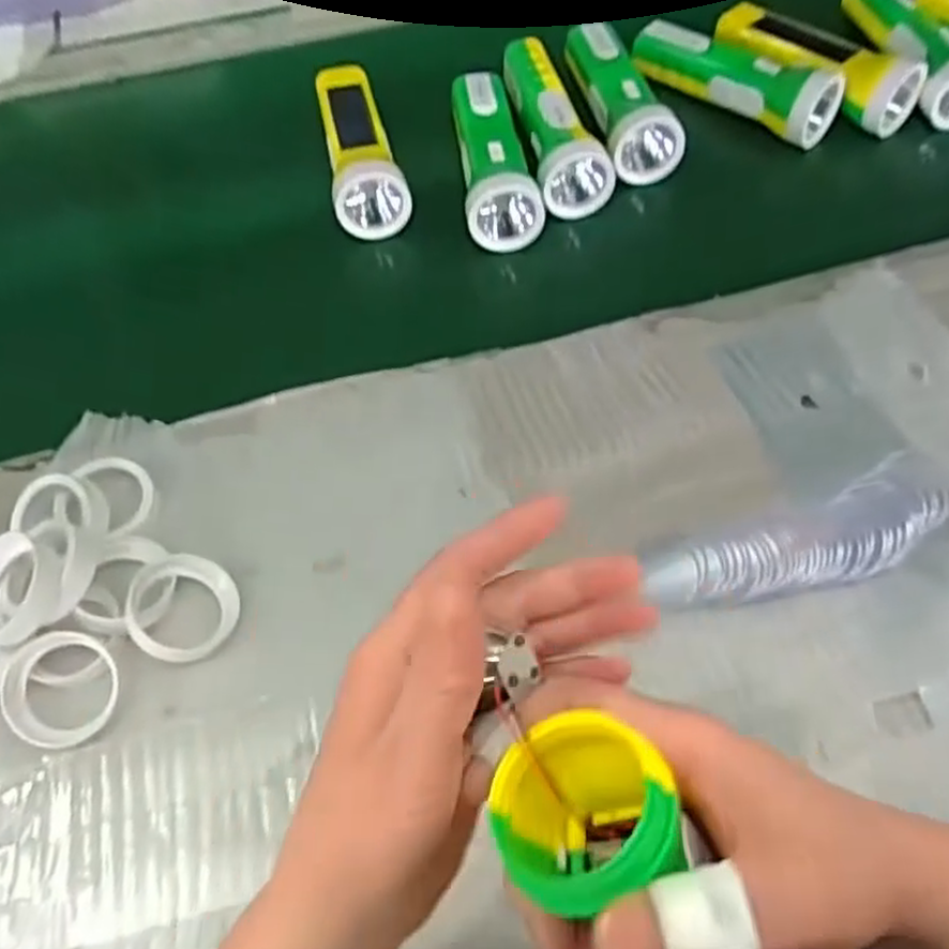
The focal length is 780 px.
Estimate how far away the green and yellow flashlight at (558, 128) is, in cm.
58.2
